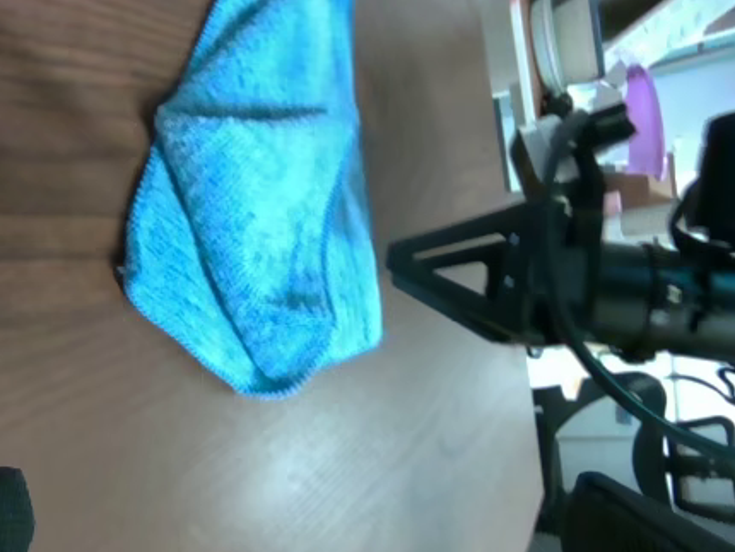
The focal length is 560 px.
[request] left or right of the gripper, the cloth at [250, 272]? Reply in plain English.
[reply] From the hand's current position, the cloth at [250, 272] is to the left.
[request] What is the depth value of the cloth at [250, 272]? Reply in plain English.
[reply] Judging by eye, the cloth at [250, 272] is 228 mm from the camera.
